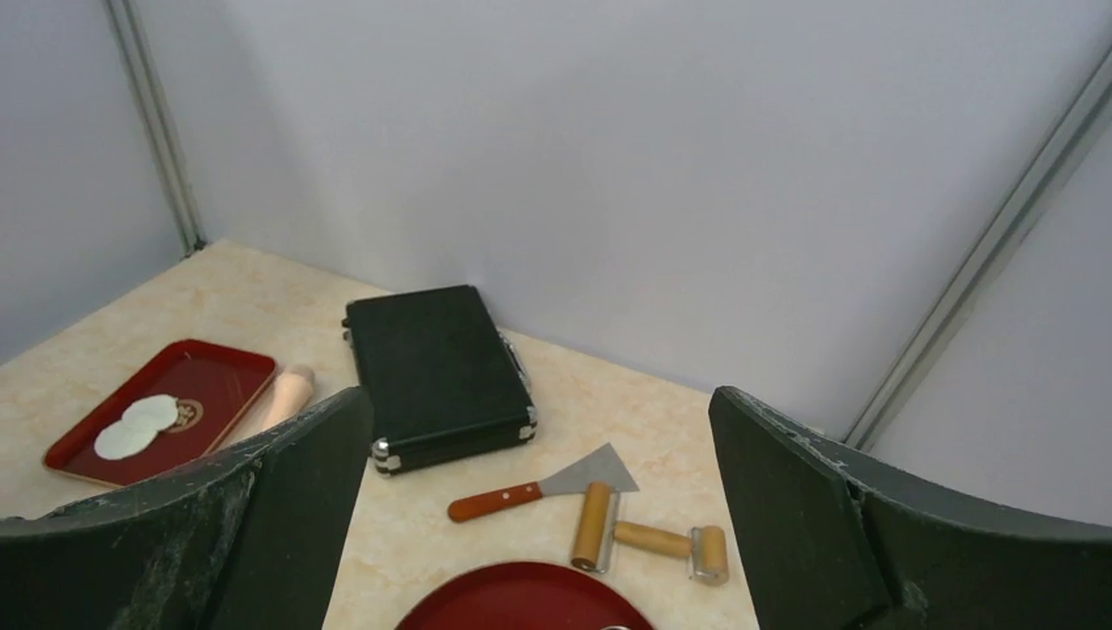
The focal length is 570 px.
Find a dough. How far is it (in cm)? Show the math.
Position in the image: (121, 440)
Edge pixels: (95, 441), (151, 441)
Size in the image = 151 - 95 = 56 px
Real size ≈ 6.5 cm
Distance = focal length × real size / size in the image = 570 × 6.5 / 56 = 66.2 cm
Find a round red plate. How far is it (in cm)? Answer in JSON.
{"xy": [522, 596], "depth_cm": 60.4}
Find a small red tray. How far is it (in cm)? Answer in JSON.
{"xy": [214, 374], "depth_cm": 79.2}
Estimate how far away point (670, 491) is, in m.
0.737
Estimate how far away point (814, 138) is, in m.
0.652
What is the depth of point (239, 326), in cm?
87.7
